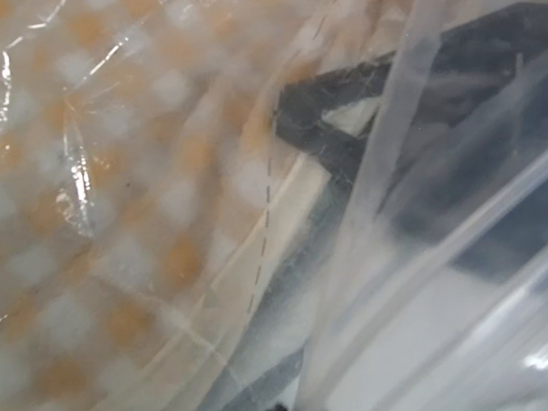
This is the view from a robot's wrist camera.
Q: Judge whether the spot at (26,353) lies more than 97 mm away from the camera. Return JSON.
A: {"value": true}
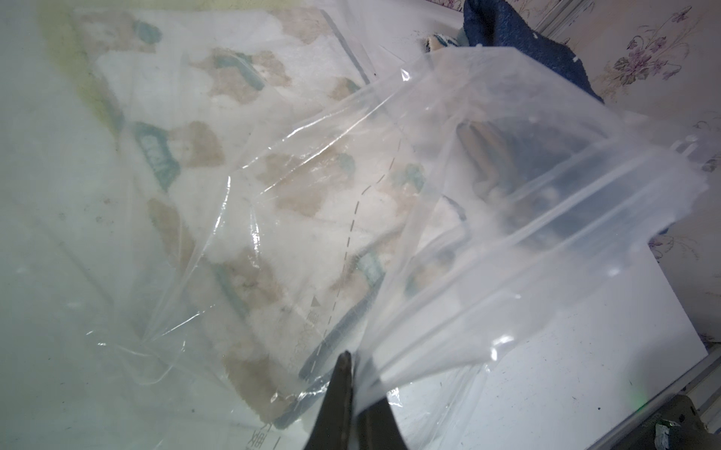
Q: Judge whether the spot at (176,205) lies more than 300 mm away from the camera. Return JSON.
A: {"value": false}
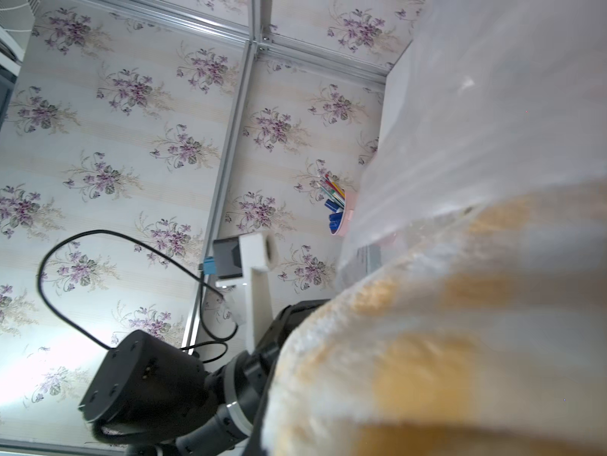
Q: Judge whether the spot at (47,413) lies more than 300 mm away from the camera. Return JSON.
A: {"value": true}
